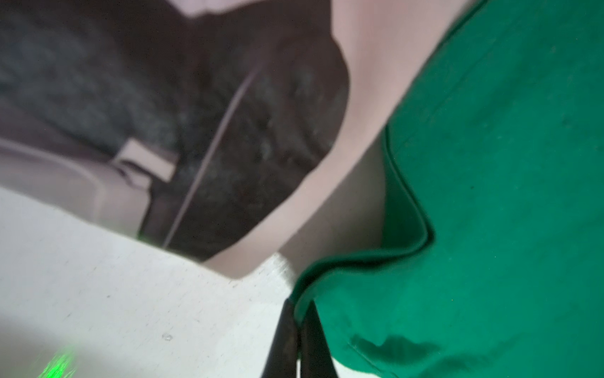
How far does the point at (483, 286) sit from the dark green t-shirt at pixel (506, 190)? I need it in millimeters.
56
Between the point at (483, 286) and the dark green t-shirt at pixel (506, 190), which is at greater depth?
point at (483, 286)
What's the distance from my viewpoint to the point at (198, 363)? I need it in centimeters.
13.6
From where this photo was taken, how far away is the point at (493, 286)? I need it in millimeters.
132
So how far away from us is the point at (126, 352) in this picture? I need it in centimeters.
12.3
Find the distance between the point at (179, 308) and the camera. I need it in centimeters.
11.7
